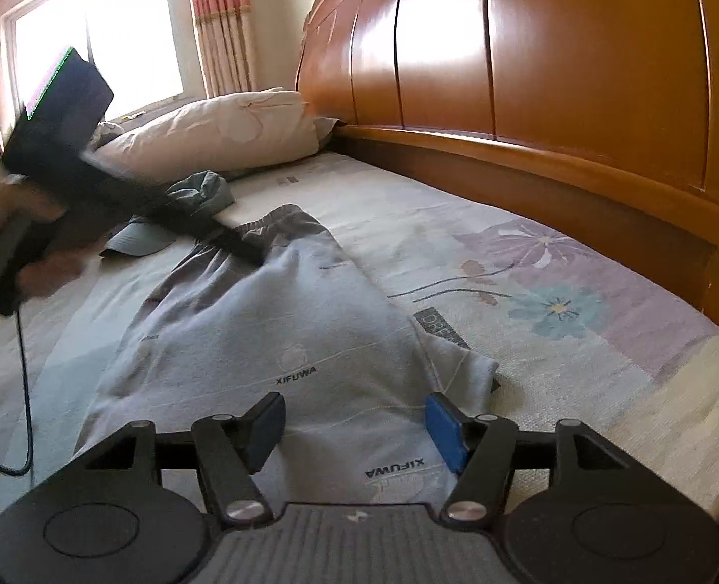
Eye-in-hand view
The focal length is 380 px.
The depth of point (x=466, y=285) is 24.5 cm.
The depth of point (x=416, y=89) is 51.6 cm.
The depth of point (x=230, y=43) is 189.3 cm.
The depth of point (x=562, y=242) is 27.9 cm.
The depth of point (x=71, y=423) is 18.9 cm.
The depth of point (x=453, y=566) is 4.1 cm.
